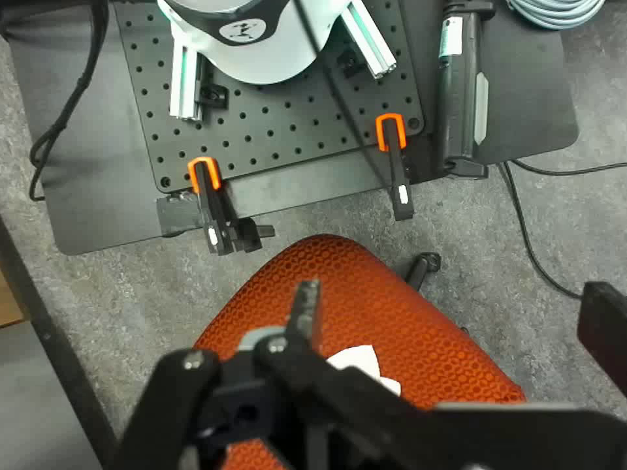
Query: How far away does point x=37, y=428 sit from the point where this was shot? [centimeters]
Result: About 123.3 centimeters.
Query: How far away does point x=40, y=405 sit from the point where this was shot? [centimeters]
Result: About 127.8 centimeters.
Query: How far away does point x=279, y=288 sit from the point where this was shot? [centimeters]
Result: About 83.3 centimeters.
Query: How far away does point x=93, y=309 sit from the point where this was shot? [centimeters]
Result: About 144.5 centimeters.
